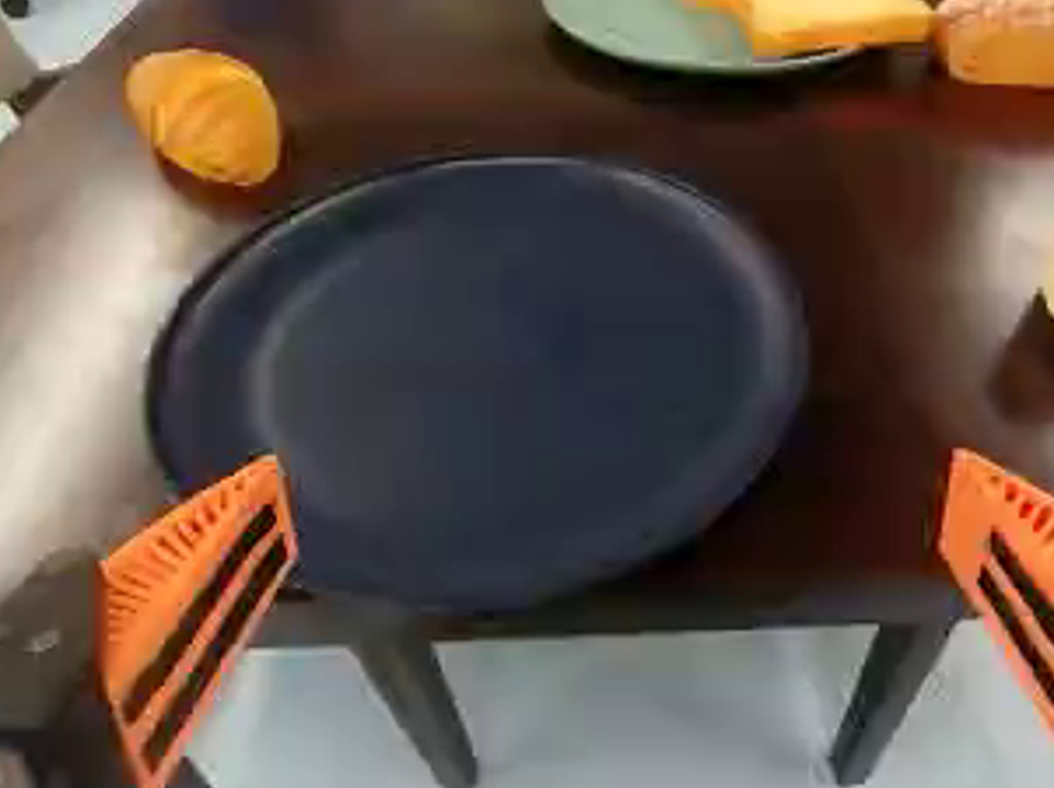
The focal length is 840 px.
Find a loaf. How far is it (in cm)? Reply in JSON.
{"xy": [1052, 29], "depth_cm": 48.9}
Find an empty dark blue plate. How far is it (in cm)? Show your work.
Position in the image: (481, 379)
Edges: (148, 386), (803, 386)
Apparent size = 803 - 148 = 655 px
Physical size: about 23.8 cm
Distance from the camera = focal length * physical size / apparent size = 840 * 23.8 / 655 = 30.5 cm
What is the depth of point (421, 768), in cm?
88.6
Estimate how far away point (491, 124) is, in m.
0.485
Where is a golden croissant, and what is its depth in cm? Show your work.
Position in the image: (204, 117)
Edges: (134, 120), (278, 120)
Apparent size = 278 - 134 = 144 px
Physical size: about 7.4 cm
Distance from the camera = focal length * physical size / apparent size = 840 * 7.4 / 144 = 43.2 cm
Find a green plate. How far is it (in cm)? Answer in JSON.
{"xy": [621, 1], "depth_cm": 60.8}
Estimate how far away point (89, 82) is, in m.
0.531
